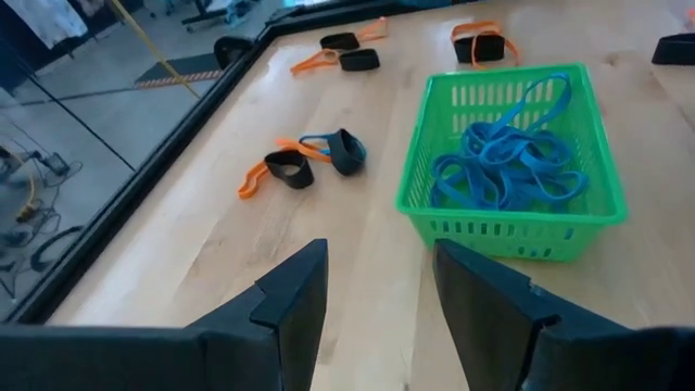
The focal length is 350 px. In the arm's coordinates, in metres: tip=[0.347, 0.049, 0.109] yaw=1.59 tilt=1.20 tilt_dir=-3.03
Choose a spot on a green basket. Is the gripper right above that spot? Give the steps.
Green basket: pixel (510, 152)
Going straight down, the gripper lands: below the image
Offset right in the image ≈ 0.083 m
Offset up in the image ≈ 0.128 m
Image right, in the arm's axes = (cos(yaw), sin(yaw)) = (cos(1.59), sin(1.59)) = (-0.019, 1.000)
Image up, in the arm's axes = (-sin(yaw), cos(yaw)) = (-1.000, -0.019)
Move = offset right * image right + offset up * image up = 0.083 * (-0.019, 1.000) + 0.128 * (-1.000, -0.019) = (-0.130, 0.081) m
Target = tip + move = (0.347, 0.049) + (-0.130, 0.081) = (0.217, 0.130) m
Distance to move = sqrt((-0.130)^2 + 0.081^2) = 0.153 m
Lined up (within 0.02 m)? 0.153 >= 0.02, so no
